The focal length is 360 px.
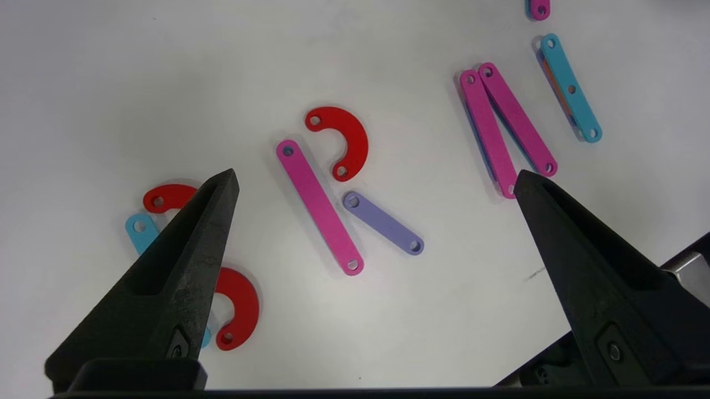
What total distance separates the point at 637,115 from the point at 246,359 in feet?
1.54

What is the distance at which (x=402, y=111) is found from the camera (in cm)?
33.5

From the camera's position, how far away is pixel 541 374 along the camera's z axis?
36.4 centimetres

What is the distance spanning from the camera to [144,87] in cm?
29.5

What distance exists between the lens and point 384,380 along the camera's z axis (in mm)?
331

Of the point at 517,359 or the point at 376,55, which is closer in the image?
the point at 376,55

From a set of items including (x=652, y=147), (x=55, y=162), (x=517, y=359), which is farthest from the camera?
(x=652, y=147)

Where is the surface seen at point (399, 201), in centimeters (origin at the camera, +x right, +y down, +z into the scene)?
(4.4, 0.5, 33.4)

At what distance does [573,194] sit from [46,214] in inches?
18.96

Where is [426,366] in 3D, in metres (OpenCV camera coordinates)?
(0.072, 0.161, 0.338)

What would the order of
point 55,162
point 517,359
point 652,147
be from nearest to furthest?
1. point 55,162
2. point 517,359
3. point 652,147

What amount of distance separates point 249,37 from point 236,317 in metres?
0.24

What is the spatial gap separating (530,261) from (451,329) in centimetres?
10.6

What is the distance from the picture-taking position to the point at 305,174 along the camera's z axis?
306 mm

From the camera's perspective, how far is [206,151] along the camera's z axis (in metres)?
0.30

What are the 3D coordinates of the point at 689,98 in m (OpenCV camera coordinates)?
(0.377, -0.110, 0.395)

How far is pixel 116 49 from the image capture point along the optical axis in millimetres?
291

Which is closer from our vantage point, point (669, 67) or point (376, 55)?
point (376, 55)

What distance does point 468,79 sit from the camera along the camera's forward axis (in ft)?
1.12

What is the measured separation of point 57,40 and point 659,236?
607mm

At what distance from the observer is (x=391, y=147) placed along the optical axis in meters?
0.33

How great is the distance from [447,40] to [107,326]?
0.36m

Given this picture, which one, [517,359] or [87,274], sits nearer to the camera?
[87,274]
